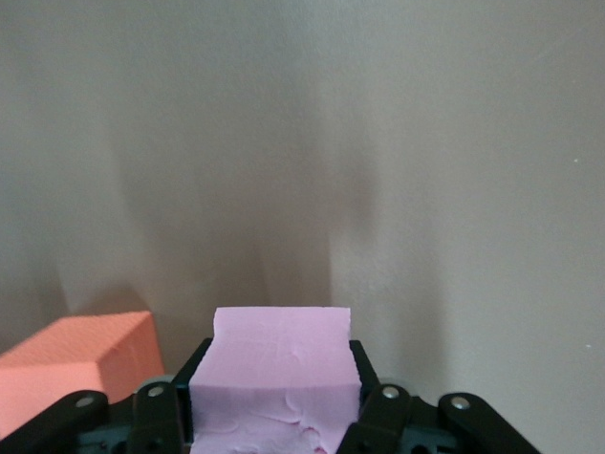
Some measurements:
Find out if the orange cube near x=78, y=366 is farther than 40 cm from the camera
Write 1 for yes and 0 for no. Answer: 0
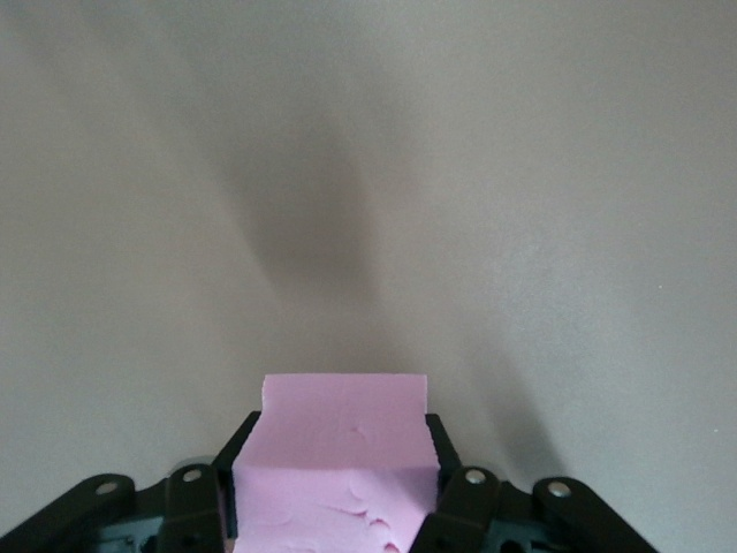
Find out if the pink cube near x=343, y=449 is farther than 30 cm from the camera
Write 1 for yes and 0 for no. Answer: 0
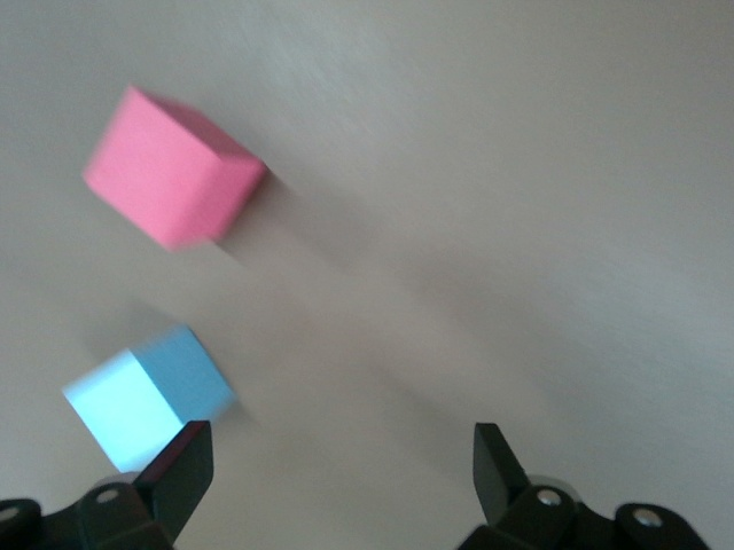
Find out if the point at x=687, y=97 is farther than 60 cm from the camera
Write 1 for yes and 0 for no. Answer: 0
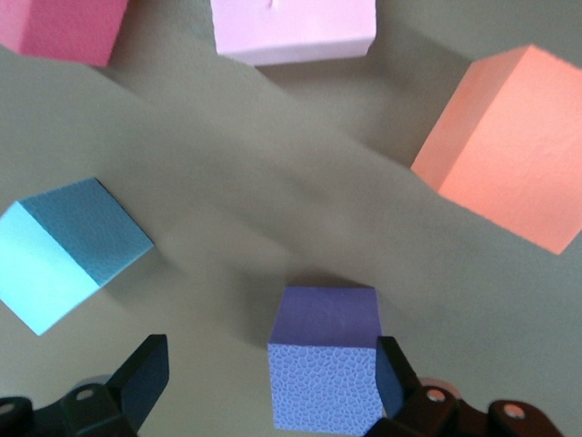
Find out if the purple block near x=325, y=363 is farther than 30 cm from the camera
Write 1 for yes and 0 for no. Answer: 0
